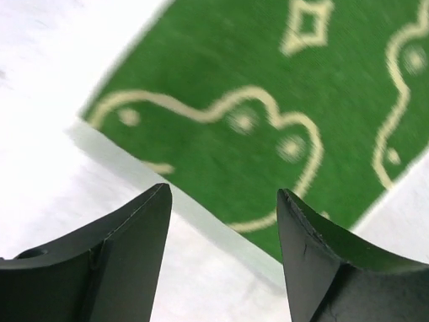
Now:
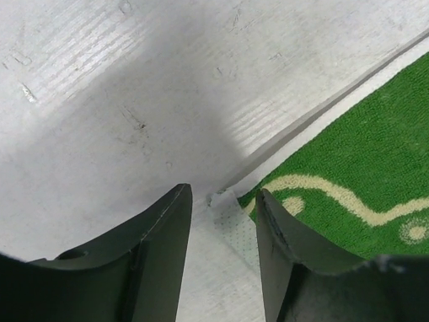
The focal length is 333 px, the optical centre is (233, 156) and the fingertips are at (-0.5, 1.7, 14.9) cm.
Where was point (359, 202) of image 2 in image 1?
[181, 104]
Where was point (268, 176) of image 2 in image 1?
[101, 96]
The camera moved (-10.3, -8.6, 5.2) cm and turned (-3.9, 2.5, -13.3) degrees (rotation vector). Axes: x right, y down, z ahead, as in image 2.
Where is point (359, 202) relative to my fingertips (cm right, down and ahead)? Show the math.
Same point in image 1: (181, 104)
Lens distortion: small
Corrected for the turn = (181, 104) rotated by (3.9, -2.5, 13.3) degrees = (182, 68)
Parallax in x = 182 - 359 = -177 px
Pixels from centre = 182 - 233 = -51 px
Depth = (focal length × move right - pixels from centre × move ahead) / parallax = (333 × (-10.3) - (-51) × 5.2) / (-177) = (-3429.9 - (-265.2)) / (-177) = -3164.7 / (-177) = 17.9 cm
Right of the camera = (x - centre x) × depth / focal length = (359 - 233) × 17.9 / 333 = 6.8 cm
Down from the camera = (y - centre y) × depth / focal length = (202 - 156) × 17.9 / 333 = 2.5 cm
Offset = (right, down, depth) - fingertips = (6.8, 2.5, 17.9) - (-0.5, 1.7, 14.9) = (7.3, 0.8, 3.0) cm
Is that point where the fingertips would close? no
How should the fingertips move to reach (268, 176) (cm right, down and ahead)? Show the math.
Same point in image 1: (101, 96)
Lens distortion: small
Corrected for the turn = (101, 96) rotated by (3.9, -2.5, 13.3) degrees = (102, 39)
Parallax in x = 102 - 268 = -166 px
Pixels from centre = 102 - 233 = -131 px
Depth = (focal length × move right - pixels from centre × move ahead) / parallax = (333 × (-10.3) - (-131) × 5.2) / (-166) = (-3429.9 - (-681.2)) / (-166) = -2748.7 / (-166) = 16.6 cm
Right of the camera = (x - centre x) × depth / focal length = (268 - 233) × 16.6 / 333 = 1.7 cm
Down from the camera = (y - centre y) × depth / focal length = (176 - 156) × 16.6 / 333 = 1.0 cm
Offset = (right, down, depth) - fingertips = (1.7, 1.0, 16.6) - (-0.5, 1.7, 14.9) = (2.2, -0.7, 1.7) cm
Is that point where the fingertips would close? no
